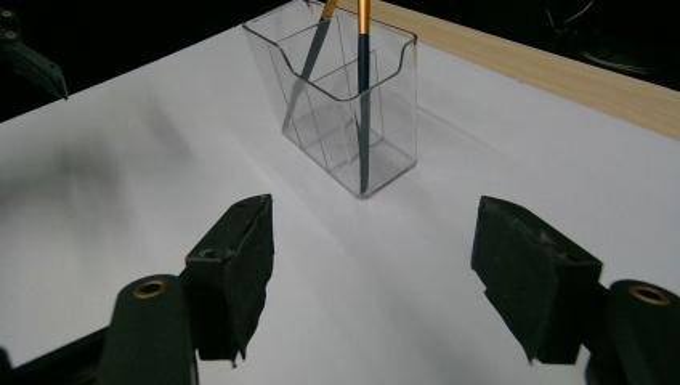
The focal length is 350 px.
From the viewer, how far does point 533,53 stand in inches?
15.47

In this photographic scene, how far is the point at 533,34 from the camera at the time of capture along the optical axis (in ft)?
4.08

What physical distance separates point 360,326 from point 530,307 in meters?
0.13

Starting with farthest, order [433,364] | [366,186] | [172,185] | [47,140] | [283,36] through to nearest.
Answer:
[47,140] > [172,185] > [283,36] > [366,186] > [433,364]

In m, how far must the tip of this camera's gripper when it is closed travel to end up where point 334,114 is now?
0.11

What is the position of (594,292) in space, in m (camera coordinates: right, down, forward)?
(0.049, 0.020, 0.067)

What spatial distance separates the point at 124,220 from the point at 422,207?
24.0 centimetres

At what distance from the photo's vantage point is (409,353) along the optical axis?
182 mm

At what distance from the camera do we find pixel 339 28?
262mm

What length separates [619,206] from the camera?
0.22 m

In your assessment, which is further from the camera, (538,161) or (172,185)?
(172,185)

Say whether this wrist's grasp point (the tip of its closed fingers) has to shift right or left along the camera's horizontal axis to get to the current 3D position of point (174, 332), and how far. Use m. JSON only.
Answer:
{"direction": "left", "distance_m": 0.035}

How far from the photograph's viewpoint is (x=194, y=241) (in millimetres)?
259

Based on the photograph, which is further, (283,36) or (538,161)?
(283,36)

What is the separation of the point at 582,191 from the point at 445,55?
215 millimetres

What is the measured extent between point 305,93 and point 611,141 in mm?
229

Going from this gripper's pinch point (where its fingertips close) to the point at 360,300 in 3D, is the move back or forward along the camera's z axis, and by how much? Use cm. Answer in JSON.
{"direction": "forward", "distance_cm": 9.4}

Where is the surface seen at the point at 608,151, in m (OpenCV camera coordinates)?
(0.196, -0.030, 0.252)

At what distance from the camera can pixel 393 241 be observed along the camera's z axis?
23.0 centimetres

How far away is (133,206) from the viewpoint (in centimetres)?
29.7

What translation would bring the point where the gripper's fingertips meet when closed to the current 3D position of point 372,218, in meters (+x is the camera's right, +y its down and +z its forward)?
(0.015, 0.012, 0.133)

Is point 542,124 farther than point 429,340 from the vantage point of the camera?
Yes

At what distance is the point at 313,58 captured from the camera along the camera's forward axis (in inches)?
10.48

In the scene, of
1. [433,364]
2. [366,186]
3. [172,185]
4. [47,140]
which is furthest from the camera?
[47,140]

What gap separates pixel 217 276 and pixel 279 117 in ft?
0.83

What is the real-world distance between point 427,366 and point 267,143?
22.8 centimetres

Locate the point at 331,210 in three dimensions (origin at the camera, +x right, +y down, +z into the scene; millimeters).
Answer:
(-6, 14, 256)
